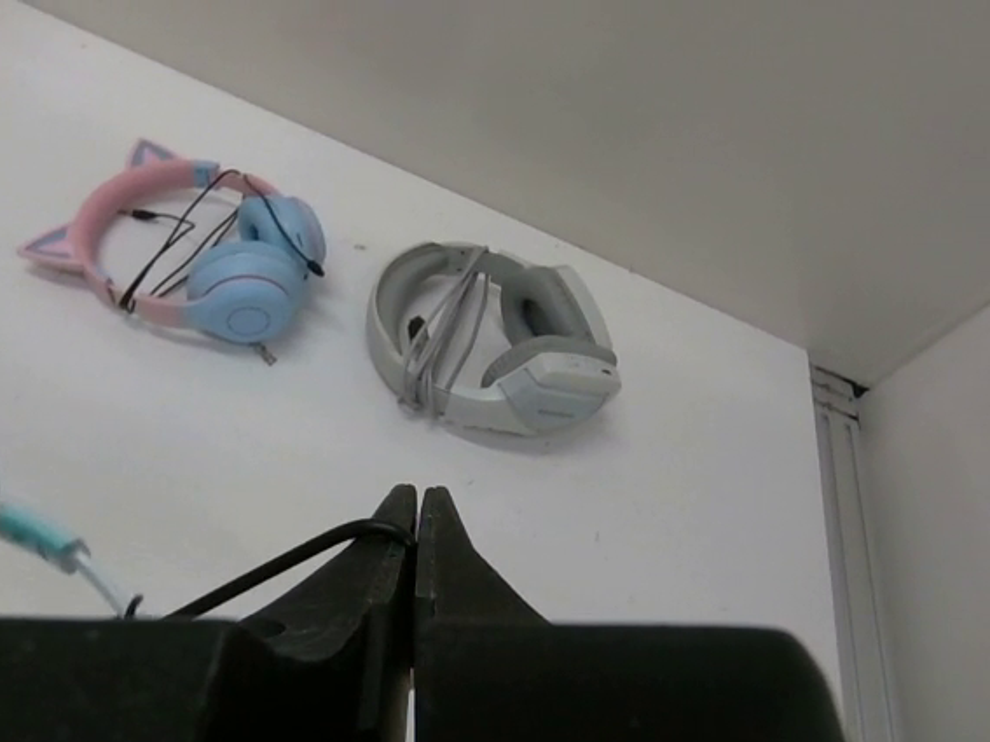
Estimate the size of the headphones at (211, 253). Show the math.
True span ~ 20.3 cm
Edges: (86, 202), (304, 291)
Span in the image = sqrt((304 - 86)**2 + (291 - 202)**2) = 235 px
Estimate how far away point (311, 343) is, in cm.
59.4
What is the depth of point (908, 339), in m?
0.77
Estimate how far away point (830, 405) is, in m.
0.80
